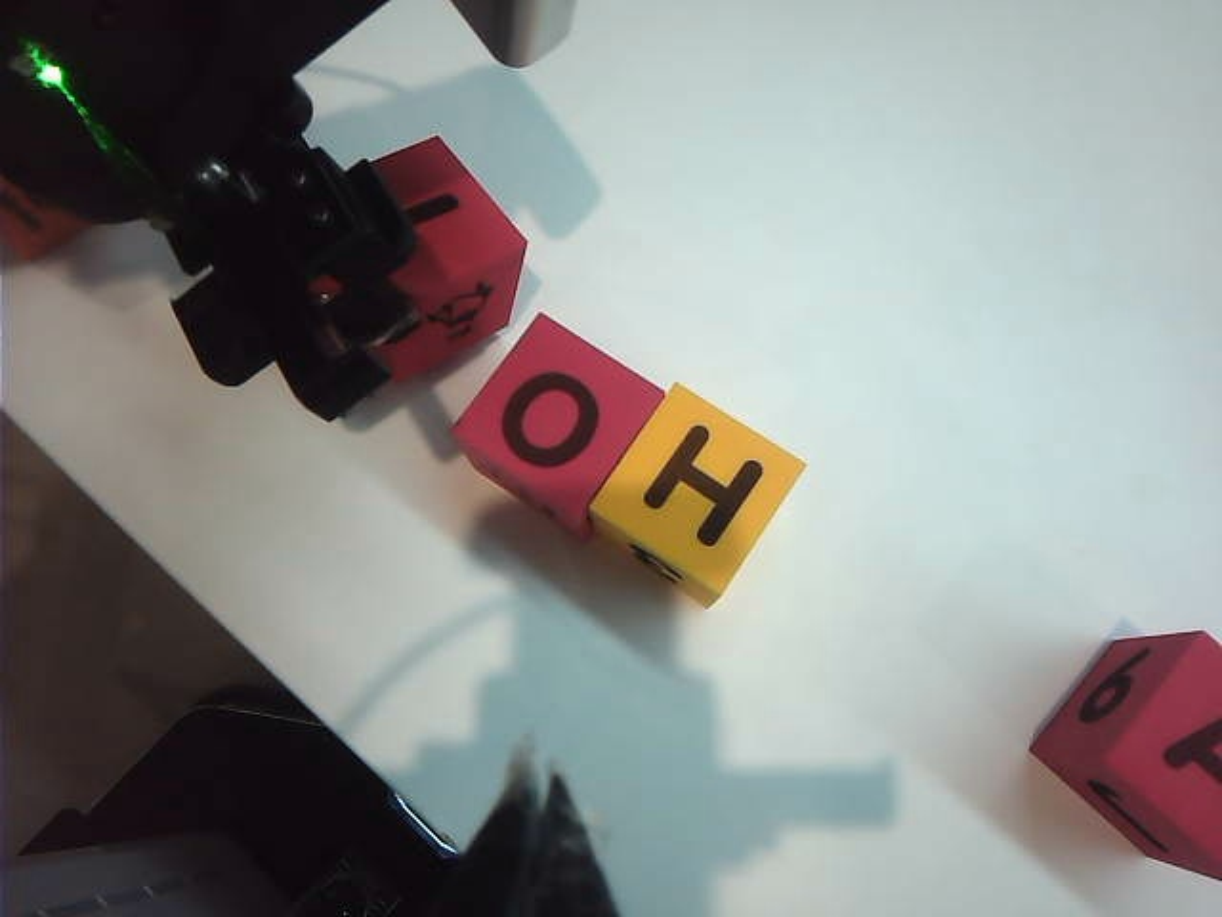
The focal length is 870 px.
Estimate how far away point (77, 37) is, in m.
0.163
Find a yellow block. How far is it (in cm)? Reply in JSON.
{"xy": [697, 486], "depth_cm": 27.0}
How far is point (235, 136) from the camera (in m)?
0.192
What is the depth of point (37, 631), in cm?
103.0
